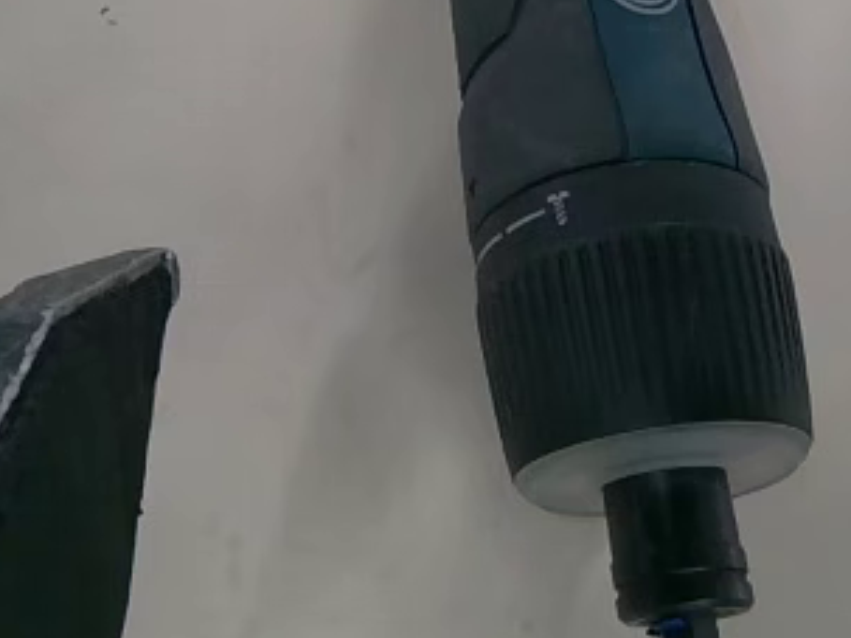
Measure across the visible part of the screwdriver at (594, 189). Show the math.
Real size ≈ 3.5 cm
Edge pixels: (468, 211), (761, 162)
Size in pixels = √((761 - 468)² + (211 - 162)²) = 297 px
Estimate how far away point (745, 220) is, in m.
0.121
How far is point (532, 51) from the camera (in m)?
0.134
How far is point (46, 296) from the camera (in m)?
0.079
